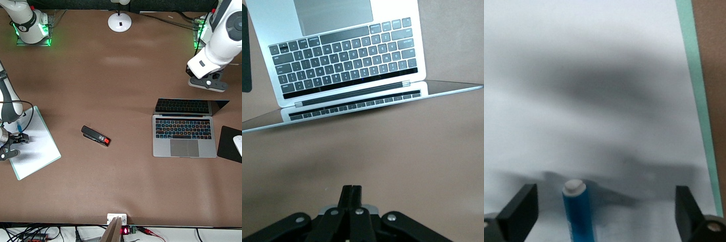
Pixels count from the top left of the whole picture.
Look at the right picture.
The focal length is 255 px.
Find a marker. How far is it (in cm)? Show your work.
Pixel: (578, 224)
Opposite edges: (568, 221), (591, 217)
Size in pixels = sqrt((591 - 568)^2 + (221 - 217)^2) = 23 px
Actual size ≈ 1.5 cm
Distance = focal length * actual size / size in pixels = 255 * 1.5 / 23 = 16.6 cm
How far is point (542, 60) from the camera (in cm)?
15.3
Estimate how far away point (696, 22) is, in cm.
15.1
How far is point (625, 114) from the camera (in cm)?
16.0
